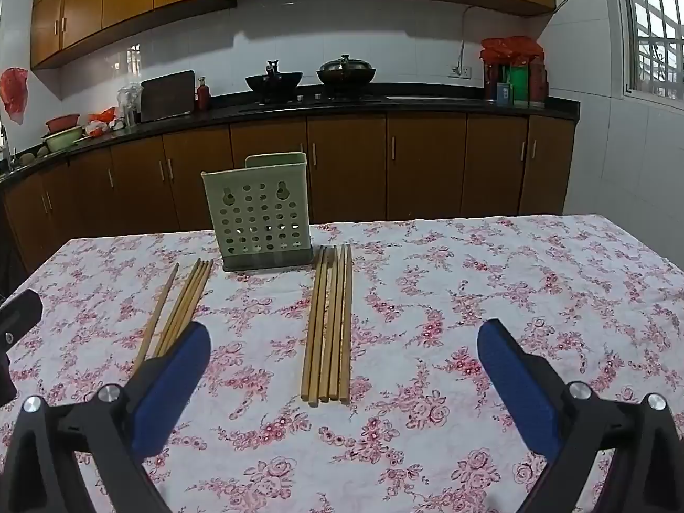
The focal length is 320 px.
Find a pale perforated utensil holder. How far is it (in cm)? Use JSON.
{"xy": [258, 202], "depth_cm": 38.7}
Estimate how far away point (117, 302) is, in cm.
34.9
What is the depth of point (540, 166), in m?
1.553
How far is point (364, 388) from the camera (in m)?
0.252
